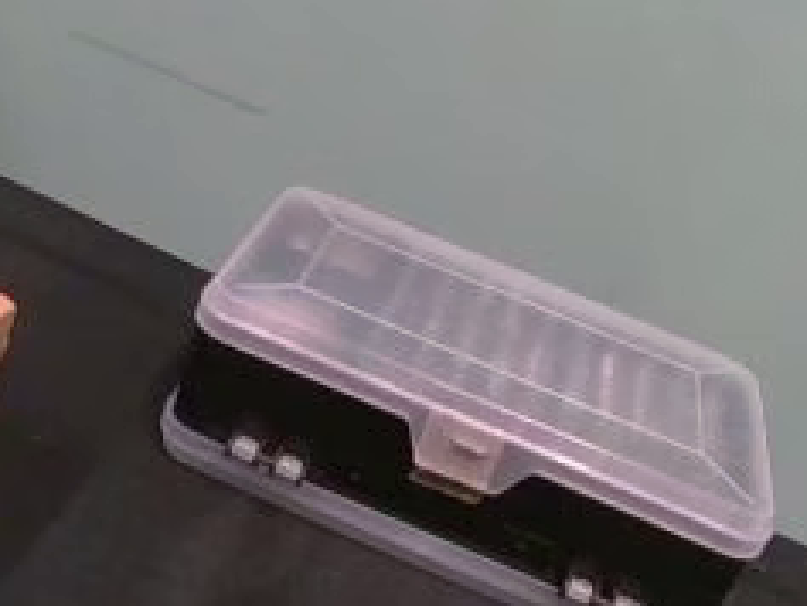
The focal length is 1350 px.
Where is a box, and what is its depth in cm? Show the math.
Position in the image: (389, 383)
Endpoints: (200, 308), (763, 540)
Size in pixels = √((763 − 200)² + (540 − 308)²) = 609 px
True size ≈ 15.0 cm
Depth = focal length × true size / size in pixels = 1350 × 15.0 / 609 = 33.3 cm
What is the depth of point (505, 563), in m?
0.348
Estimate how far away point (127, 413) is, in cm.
37.4
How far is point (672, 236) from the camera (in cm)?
67.6
